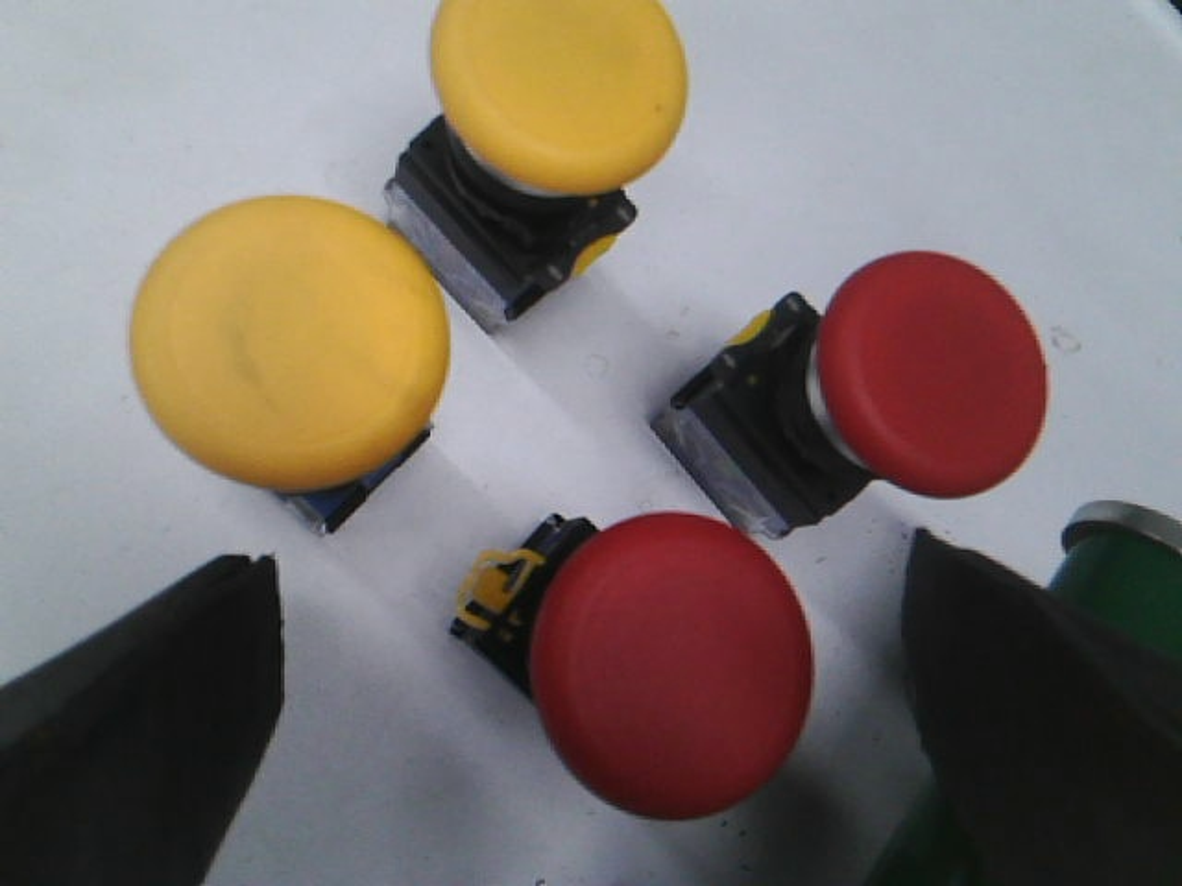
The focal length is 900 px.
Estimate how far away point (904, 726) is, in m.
0.204
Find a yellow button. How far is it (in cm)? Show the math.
Pixel: (289, 322)
Edge pixels: (289, 198), (289, 490)
Span in the image = 490 - 198 = 292 px
True span ≈ 3.7 cm
Distance = focal length × true span / span in the image = 900 × 3.7 / 292 = 11.4 cm
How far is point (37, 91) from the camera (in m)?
0.183
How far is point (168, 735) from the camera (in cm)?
8.2
